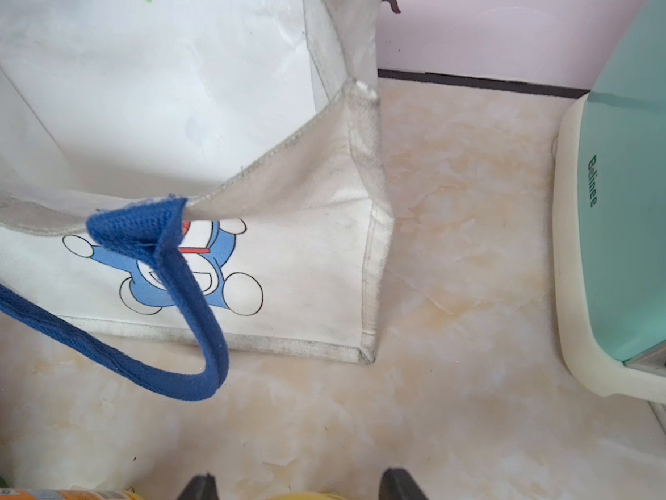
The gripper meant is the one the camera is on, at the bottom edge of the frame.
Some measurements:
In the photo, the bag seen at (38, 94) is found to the left of the gripper.
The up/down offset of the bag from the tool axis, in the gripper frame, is 7.5 cm up.
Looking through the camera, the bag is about 31.3 cm away.
